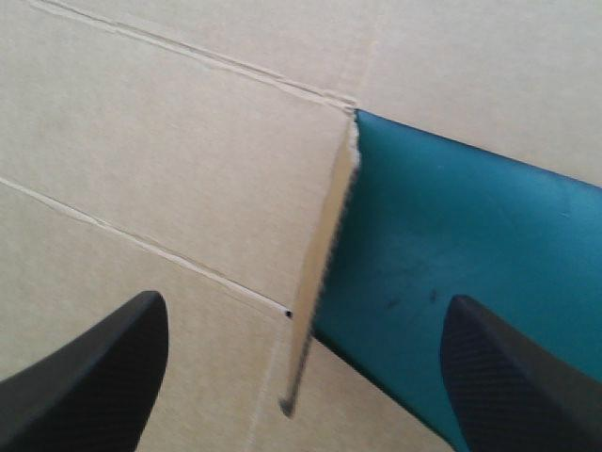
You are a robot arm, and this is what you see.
distance camera to the spot at (361, 260): 205 millimetres.
the spot at (478, 47) depth value: 176 millimetres.
the spot at (44, 319) depth (from camera): 276 millimetres.
